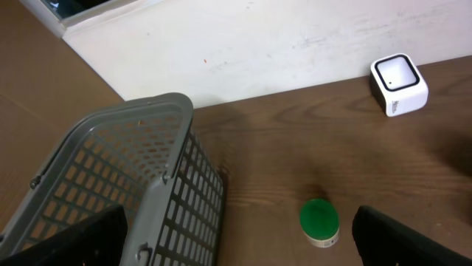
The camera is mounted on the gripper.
Question: How far away is the green-lidded jar from the hand's fingertips? A rough figure will do.
Answer: Something like 36 centimeters.

